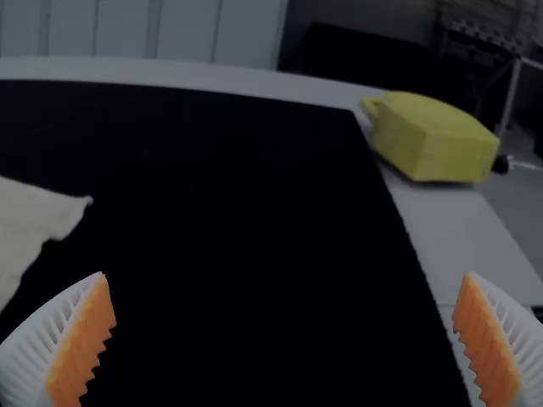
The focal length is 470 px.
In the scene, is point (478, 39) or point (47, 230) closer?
point (47, 230)

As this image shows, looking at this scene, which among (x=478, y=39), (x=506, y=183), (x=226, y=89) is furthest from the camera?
(x=478, y=39)

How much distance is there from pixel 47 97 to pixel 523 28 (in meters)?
4.08

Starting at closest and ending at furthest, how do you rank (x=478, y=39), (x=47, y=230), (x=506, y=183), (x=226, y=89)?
(x=47, y=230)
(x=226, y=89)
(x=506, y=183)
(x=478, y=39)

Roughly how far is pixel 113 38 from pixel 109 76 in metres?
2.80

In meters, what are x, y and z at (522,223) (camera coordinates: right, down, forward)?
(1.342, 0.062, 2.252)

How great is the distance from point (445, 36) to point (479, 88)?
58.1 centimetres

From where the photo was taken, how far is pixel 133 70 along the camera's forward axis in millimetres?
941

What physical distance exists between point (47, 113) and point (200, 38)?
2900 mm

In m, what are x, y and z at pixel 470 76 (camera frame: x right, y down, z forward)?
(1.622, -1.142, 3.494)

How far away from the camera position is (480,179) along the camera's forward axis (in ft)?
2.28

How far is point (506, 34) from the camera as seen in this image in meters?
3.55

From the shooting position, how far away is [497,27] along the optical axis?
140.32 inches

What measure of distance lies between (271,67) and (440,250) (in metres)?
3.16

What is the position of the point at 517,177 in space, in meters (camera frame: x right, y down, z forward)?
(1.664, -0.240, 2.848)

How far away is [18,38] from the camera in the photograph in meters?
3.18

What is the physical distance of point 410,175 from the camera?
0.66 meters

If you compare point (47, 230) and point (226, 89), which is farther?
point (226, 89)

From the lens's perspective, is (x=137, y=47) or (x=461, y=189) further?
(x=137, y=47)

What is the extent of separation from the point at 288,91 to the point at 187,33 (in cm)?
268.5

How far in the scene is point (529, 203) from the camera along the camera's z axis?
98.53 inches

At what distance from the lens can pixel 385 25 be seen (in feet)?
12.20

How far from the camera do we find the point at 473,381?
0.34 m
